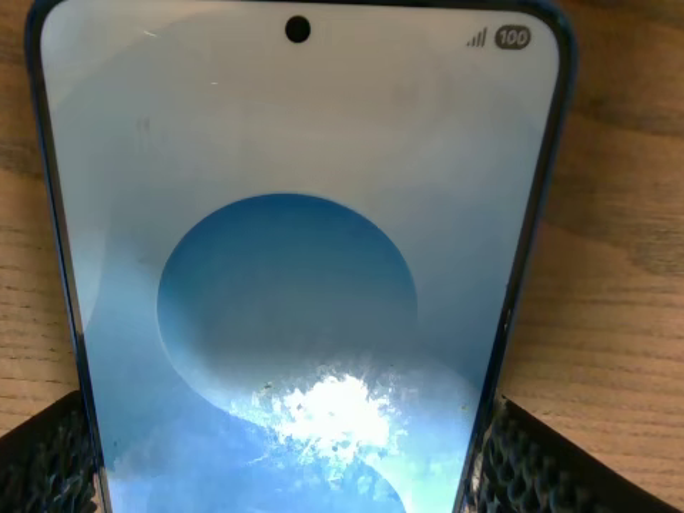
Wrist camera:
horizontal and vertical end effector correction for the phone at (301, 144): 0.2 centimetres right and 5.8 centimetres up
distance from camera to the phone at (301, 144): 6.5 centimetres
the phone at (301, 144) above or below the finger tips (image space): above
